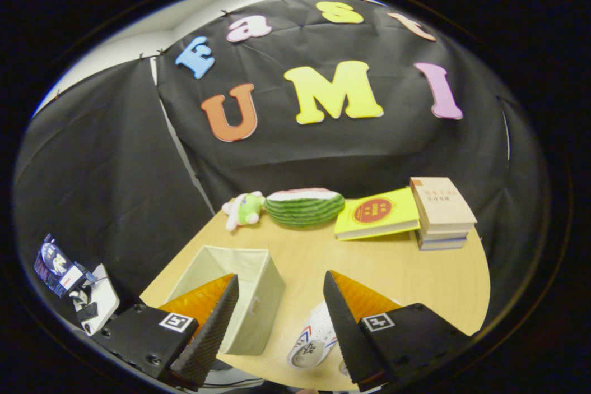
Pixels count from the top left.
| the flat yellow book located at (377,213) depth value | 51.1 cm. |
| the striped green cushion located at (304,207) tip-to-tip length | 28.3 cm. |
| the striped green cushion located at (304,207) compared to the pale wooden tabletop located at (422,274), nearer | The pale wooden tabletop. |
